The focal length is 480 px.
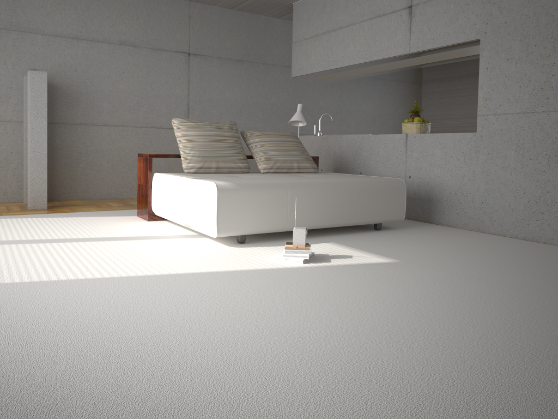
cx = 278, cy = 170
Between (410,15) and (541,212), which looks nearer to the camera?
(541,212)

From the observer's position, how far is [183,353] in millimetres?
1857

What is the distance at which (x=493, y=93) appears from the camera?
478 cm

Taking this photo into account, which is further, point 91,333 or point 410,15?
point 410,15

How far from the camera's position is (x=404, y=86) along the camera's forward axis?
10.4 m

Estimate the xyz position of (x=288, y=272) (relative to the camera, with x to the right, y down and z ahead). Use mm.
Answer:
(62, 657, 3120)

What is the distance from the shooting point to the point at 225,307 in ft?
7.90

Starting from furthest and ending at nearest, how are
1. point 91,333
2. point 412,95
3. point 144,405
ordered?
point 412,95 > point 91,333 > point 144,405

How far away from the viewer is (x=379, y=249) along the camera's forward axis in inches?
154

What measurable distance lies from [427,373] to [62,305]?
5.67ft

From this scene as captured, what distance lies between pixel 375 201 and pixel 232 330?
113 inches

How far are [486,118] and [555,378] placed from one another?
3547 mm

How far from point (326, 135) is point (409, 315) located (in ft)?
16.5

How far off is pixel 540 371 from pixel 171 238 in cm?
307

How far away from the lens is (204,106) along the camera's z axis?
7974 millimetres

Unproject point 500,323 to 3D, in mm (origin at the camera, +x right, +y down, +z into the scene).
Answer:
(1040, 717, 2261)

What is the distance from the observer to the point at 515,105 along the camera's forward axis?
15.0 feet

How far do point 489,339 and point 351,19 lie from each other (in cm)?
529

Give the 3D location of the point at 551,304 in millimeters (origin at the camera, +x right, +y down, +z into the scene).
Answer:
(1459, 712, 2576)

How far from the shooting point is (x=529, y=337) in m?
2.10

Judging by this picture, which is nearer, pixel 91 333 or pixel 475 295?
pixel 91 333

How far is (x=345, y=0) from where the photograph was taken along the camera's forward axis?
6.66 meters

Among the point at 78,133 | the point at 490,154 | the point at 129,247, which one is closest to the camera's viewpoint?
the point at 129,247
